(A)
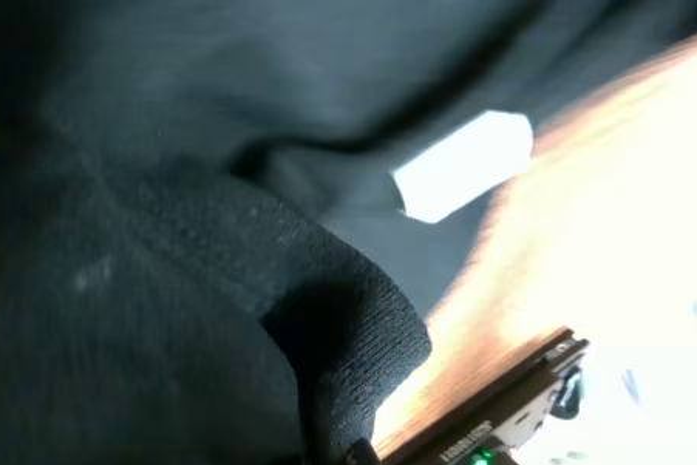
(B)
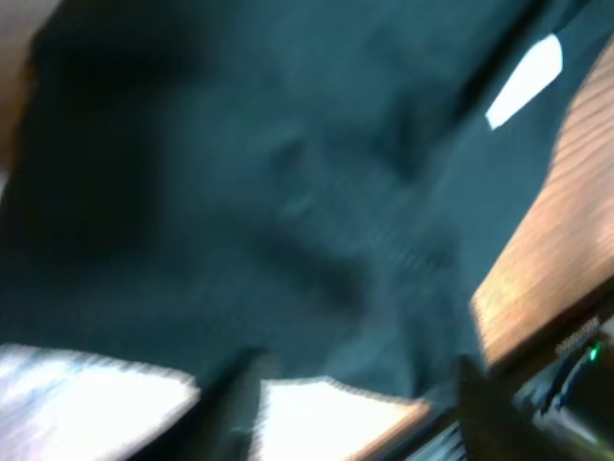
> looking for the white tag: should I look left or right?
right
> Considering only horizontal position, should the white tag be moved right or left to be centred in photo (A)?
left
